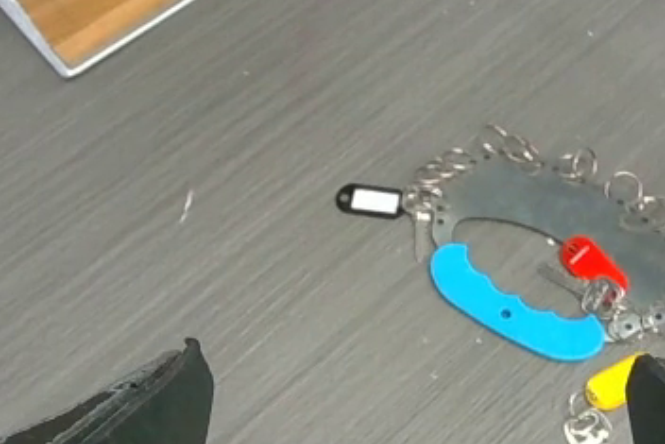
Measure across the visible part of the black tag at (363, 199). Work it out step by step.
True size ≈ 4.1 cm
Edge pixels: (337, 196), (398, 204)
Size in the image = √((398 - 337)² + (204 - 196)²) = 62 px
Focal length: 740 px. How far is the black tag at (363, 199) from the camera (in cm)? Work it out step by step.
Distance from the camera = focal length × true size / size in the image = 740 × 4.1 / 62 = 48.9 cm
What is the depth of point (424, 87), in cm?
52.0
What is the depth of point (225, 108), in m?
0.520
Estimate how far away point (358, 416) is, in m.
0.426
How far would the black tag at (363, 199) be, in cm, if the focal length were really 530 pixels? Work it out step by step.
Distance from the camera = focal length × true size / size in the image = 530 × 4.1 / 62 = 35.0 cm
